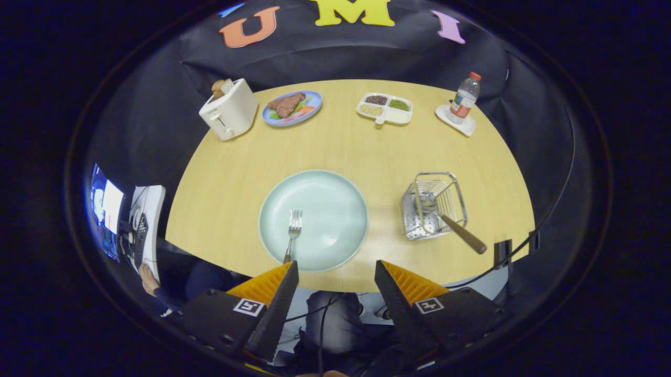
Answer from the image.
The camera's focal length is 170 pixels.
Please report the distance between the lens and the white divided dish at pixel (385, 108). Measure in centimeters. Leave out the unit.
42.7
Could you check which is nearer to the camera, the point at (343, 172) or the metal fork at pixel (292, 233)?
metal fork at pixel (292, 233)
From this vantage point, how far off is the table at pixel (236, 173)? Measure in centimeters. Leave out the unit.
38.0
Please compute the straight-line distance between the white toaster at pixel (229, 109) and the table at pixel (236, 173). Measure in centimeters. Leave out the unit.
21.2
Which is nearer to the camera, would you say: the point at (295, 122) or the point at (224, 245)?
point at (224, 245)
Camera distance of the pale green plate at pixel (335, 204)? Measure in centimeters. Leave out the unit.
31.5
